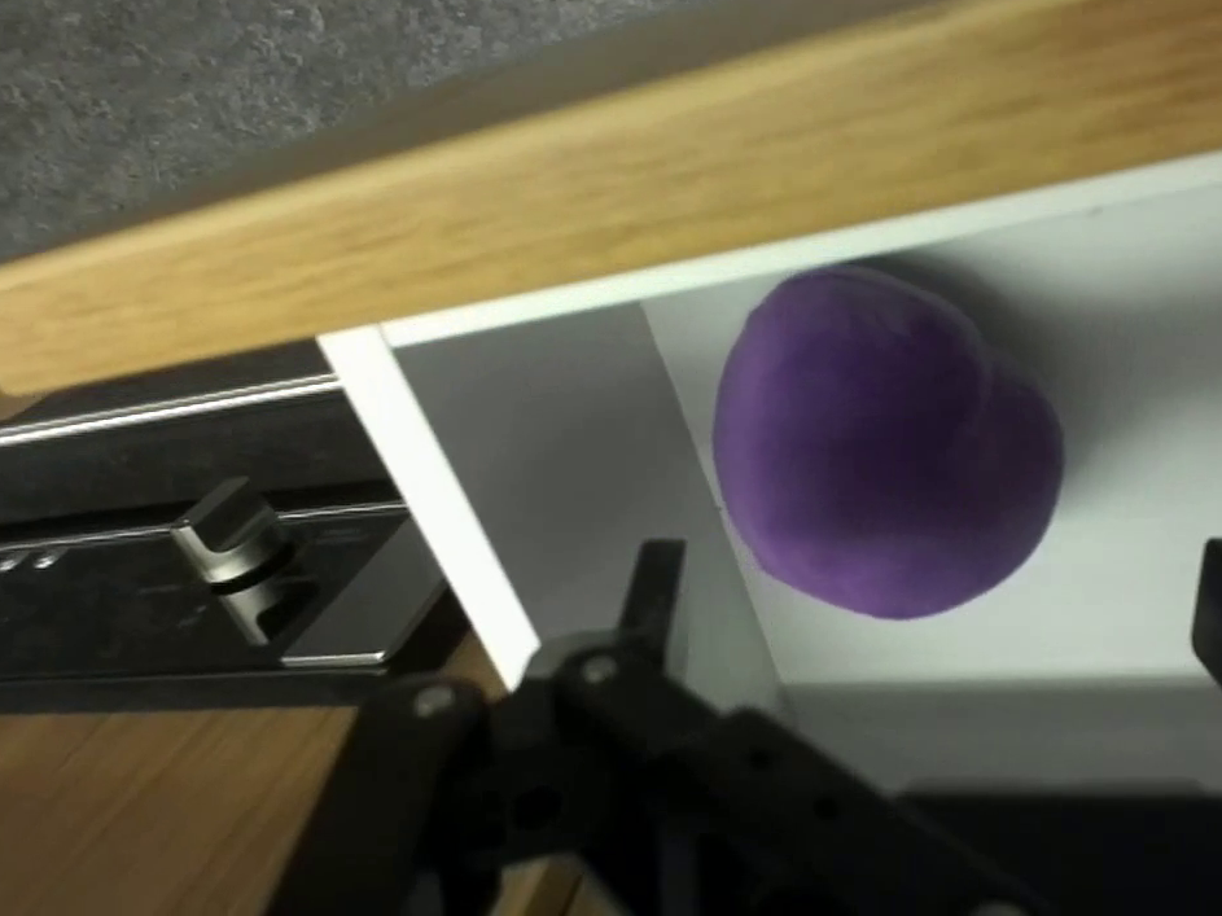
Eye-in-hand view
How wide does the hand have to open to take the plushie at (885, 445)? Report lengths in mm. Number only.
76
